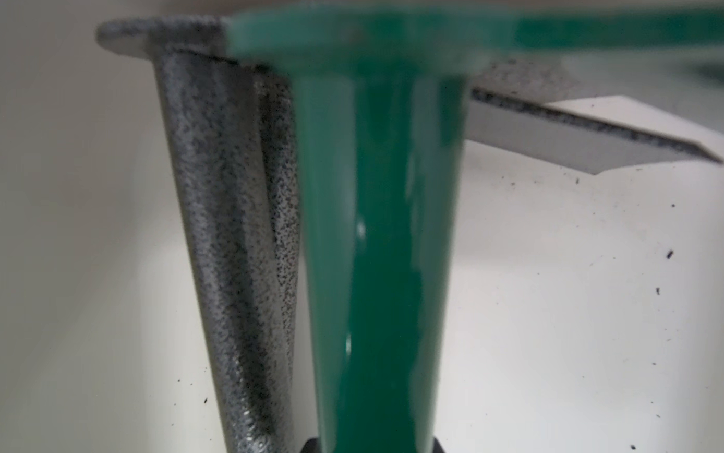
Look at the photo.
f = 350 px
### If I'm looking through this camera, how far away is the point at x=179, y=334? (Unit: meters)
0.145

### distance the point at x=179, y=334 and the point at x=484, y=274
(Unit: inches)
5.1

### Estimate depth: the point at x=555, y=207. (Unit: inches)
5.6

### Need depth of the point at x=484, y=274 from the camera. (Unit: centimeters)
14.4

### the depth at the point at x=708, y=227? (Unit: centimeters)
14.3

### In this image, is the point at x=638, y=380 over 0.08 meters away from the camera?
Yes.

